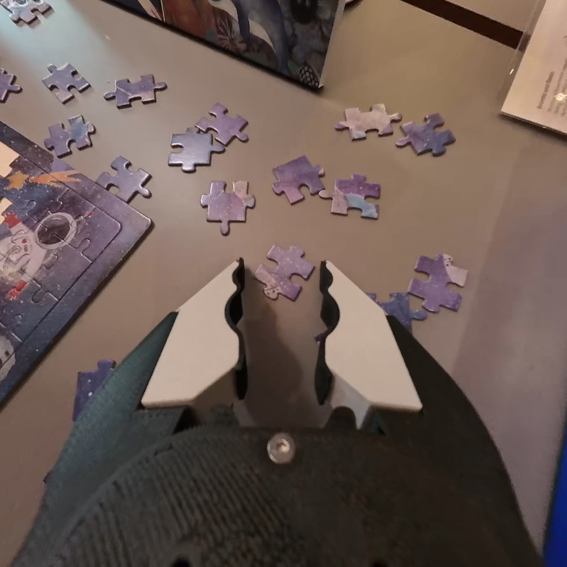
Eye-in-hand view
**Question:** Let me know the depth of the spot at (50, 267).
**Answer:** about 16 cm

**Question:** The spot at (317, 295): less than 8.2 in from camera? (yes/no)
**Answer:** yes

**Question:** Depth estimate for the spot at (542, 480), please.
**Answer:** about 13 cm

